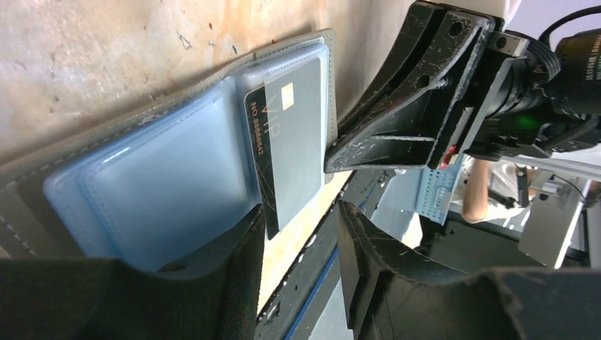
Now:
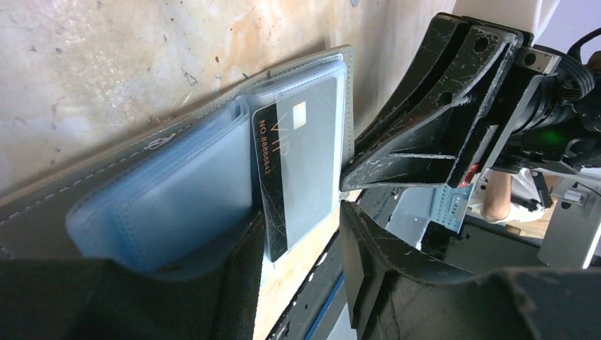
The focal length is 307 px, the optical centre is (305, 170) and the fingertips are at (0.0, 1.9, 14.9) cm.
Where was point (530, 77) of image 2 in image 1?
[501, 60]
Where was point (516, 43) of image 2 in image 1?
[488, 27]
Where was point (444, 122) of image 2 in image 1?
[423, 105]
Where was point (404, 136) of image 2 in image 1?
[385, 118]
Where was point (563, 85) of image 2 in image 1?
[533, 69]
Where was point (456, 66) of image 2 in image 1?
[433, 51]
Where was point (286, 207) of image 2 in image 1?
[277, 188]
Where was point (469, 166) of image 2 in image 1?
[447, 148]
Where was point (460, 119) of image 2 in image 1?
[438, 102]
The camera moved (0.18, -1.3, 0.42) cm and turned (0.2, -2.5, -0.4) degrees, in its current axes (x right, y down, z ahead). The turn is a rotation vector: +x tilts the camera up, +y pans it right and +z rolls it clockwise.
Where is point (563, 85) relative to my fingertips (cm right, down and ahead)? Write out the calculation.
In image 1: (533, 69)
Lens distortion: small
Without the rotation = (533, 69) rotated by (-0.2, 2.5, 0.4) degrees = (555, 68)
Shift in y = 68 − 85 = -17 px
Pixels from centre = 68 − 170 = -102 px
Depth = (focal length × move down − pixels from centre × move ahead) / shift = (307 × (-1.3) − (-102) × 0.42) / (-17) = (-399.1 − (-42.84)) / (-17) = -356.26 / (-17) = 21.0 cm
Right of the camera ≈ 17.9 cm
Down from the camera ≈ -5.9 cm
Offset = (right, down, depth) − fingertips = (17.9, -5.9, 21.0) − (0.0, 1.9, 14.9) = (17.9, -7.8, 6.1) cm
Would closing now pinch that exact spot? no
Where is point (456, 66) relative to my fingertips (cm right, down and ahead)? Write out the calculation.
In image 1: (433, 51)
Lens distortion: too large to triangulate
Depth by eye ≈ 17.8 cm
Right of the camera = (x − centre x) × depth / focal length = (456 − 305) × 17.8 / 307 = 8.8 cm
Down from the camera = (y − centre y) × depth / focal length = (66 − 170) × 17.8 / 307 = -6.0 cm
Offset = (right, down, depth) − fingertips = (8.8, -6.0, 17.8) − (0.0, 1.9, 14.9) = (8.8, -7.9, 2.9) cm
Would closing now pinch that exact spot? no
